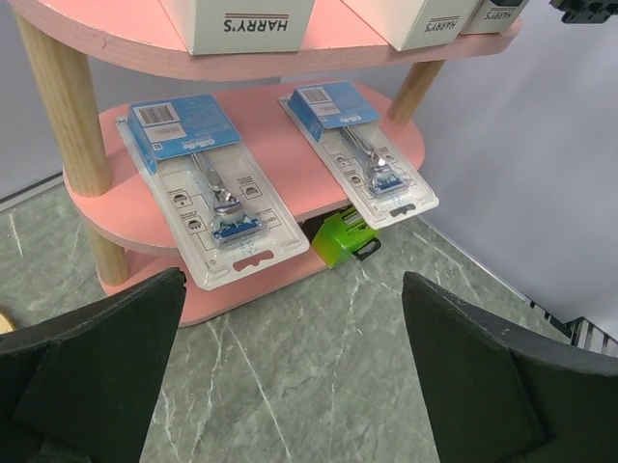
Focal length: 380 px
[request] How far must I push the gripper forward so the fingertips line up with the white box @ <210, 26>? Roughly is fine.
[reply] 0.08 m
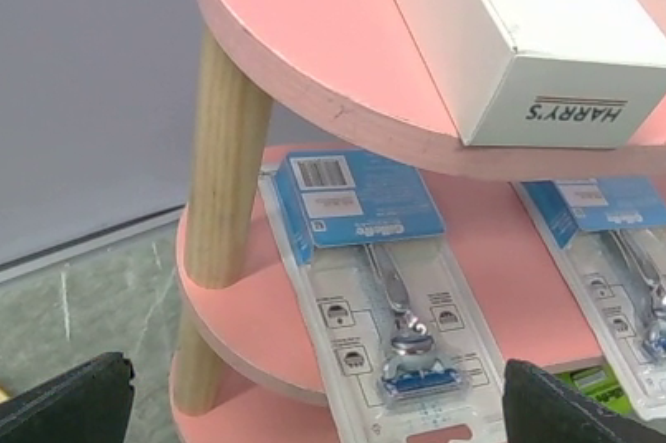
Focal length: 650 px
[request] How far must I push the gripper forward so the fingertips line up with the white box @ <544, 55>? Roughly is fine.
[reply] 0.07 m
